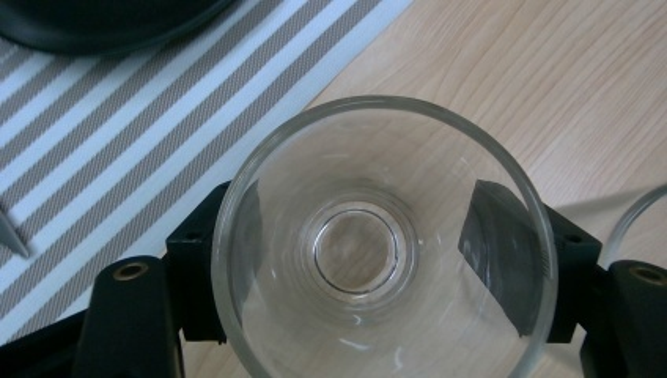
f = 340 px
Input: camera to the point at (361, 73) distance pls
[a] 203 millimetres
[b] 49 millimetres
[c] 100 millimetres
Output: [a]
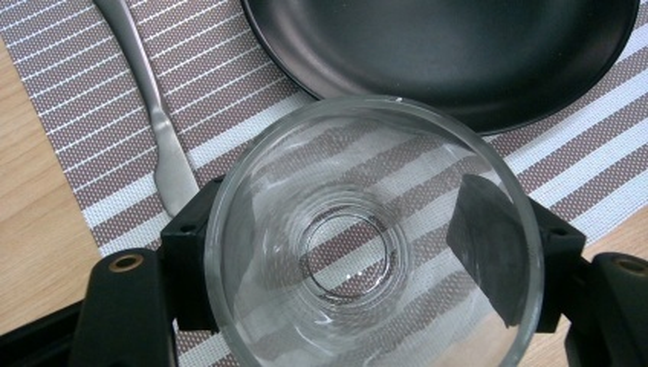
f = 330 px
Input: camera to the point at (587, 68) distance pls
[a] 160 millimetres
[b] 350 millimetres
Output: [a]
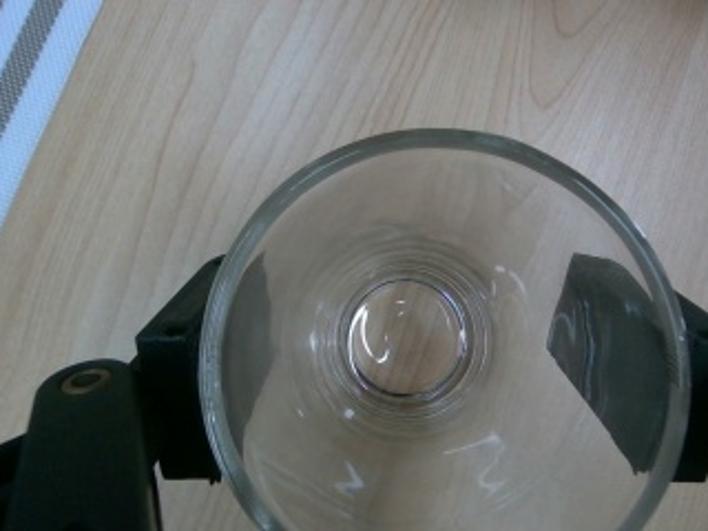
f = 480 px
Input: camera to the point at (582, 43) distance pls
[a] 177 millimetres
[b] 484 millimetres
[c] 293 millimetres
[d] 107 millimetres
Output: [a]
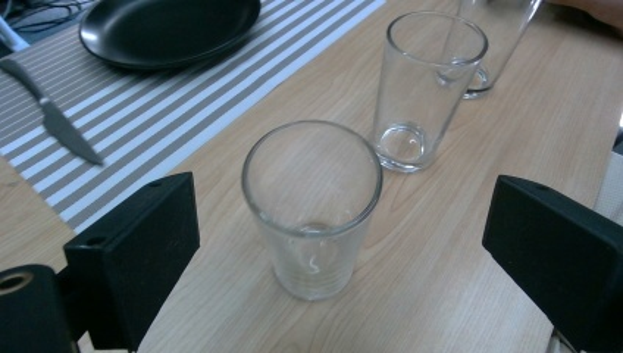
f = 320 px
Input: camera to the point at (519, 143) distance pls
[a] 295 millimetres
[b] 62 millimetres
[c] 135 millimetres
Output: [a]
